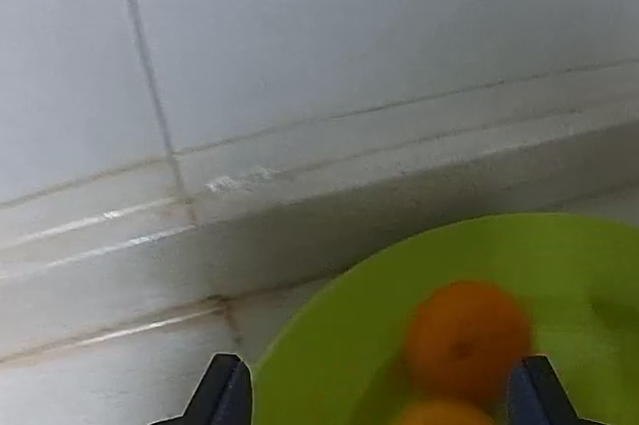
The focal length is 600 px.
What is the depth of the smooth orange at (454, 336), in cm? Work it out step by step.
Real size ≈ 3.8 cm
Edge pixels: (409, 327), (529, 351)
Size in pixels = √((529 - 409)² + (351 - 327)²) = 122 px
Distance from the camera = focal length × real size / size in pixels = 600 × 3.8 / 122 = 18.7 cm
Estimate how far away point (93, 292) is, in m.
0.197
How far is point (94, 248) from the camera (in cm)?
18.8
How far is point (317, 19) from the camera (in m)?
0.173
